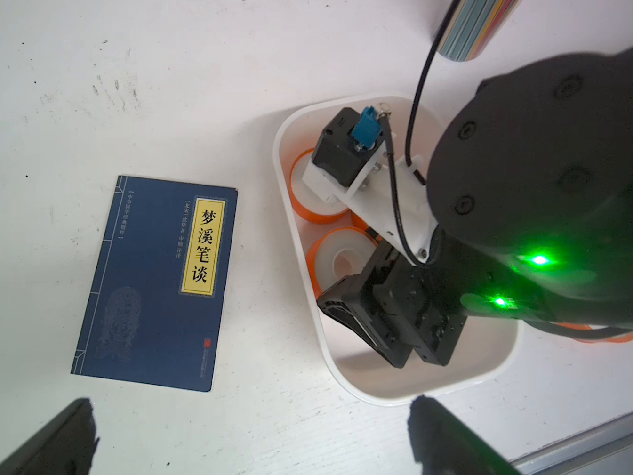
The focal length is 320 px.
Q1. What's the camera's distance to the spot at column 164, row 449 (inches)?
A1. Around 10.1in.

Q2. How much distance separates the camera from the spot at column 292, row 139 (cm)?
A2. About 29.8cm.

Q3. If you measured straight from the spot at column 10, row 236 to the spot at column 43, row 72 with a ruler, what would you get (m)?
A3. Approximately 0.192m.

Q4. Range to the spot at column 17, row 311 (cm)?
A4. Somewhere near 25.6cm.

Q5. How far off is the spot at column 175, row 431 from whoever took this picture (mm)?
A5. Its depth is about 261mm.

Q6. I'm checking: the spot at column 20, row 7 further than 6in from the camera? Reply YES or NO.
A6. YES

